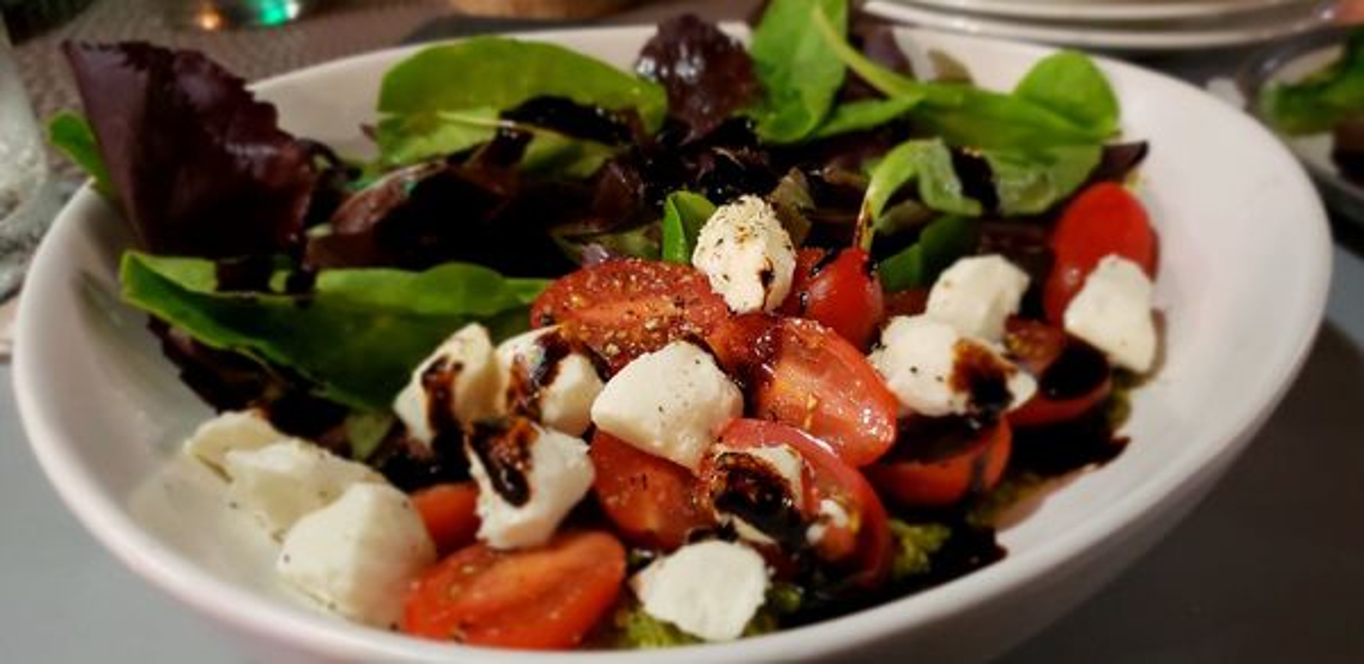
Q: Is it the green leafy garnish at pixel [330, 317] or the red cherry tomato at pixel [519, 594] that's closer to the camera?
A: red cherry tomato
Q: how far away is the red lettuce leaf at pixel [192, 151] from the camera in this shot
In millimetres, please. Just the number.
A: 450
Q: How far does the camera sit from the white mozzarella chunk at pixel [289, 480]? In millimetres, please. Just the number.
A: 382
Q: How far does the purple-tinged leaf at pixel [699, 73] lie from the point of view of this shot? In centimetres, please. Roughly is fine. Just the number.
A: 50
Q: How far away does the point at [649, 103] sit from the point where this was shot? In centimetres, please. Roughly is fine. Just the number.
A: 49
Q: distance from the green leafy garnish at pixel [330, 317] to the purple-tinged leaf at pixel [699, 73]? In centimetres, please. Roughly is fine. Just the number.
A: 12
